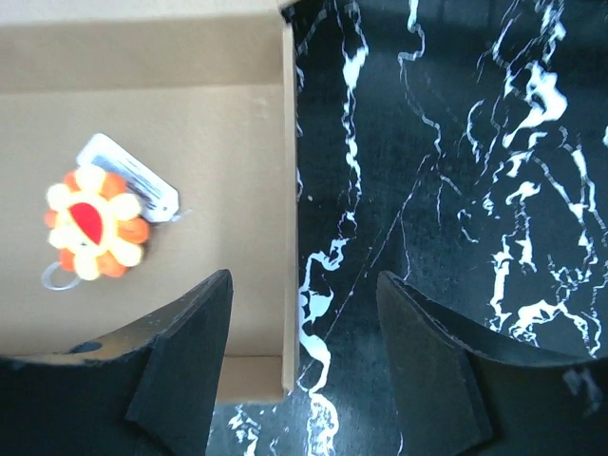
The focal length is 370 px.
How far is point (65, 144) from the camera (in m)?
0.248
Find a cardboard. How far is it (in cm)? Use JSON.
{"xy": [184, 81], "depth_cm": 24.3}
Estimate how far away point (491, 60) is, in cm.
24.2
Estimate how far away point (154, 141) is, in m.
0.246
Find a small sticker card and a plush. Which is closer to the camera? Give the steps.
Small sticker card: pixel (102, 152), depth ≈ 24.6 cm
Plush: pixel (98, 233), depth ≈ 22.1 cm
Comparison: 22.1 < 24.6
Closer to the camera: plush
